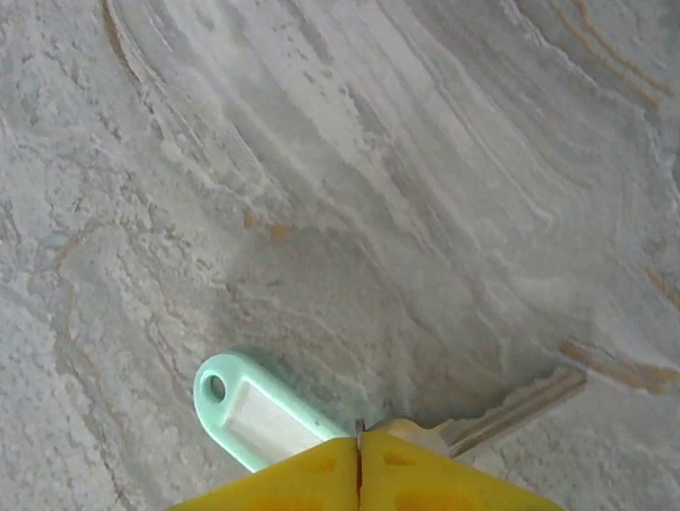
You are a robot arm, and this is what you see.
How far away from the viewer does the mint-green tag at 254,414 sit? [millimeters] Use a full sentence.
Along the camera's viewing axis, the mint-green tag at 254,414 is 116 millimeters out.
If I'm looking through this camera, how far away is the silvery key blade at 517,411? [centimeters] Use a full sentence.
The range from the camera to the silvery key blade at 517,411 is 10.6 centimeters.
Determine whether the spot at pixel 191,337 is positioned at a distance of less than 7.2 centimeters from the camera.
No
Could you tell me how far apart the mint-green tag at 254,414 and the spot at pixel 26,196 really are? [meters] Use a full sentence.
The mint-green tag at 254,414 and the spot at pixel 26,196 are 0.080 meters apart.
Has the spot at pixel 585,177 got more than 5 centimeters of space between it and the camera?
Yes
